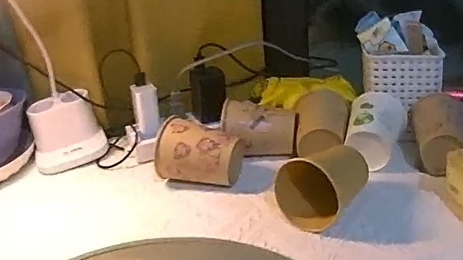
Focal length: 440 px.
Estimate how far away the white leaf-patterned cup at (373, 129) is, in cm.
49.8
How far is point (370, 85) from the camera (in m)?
0.533
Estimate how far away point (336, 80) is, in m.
0.603
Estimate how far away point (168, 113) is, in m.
0.588
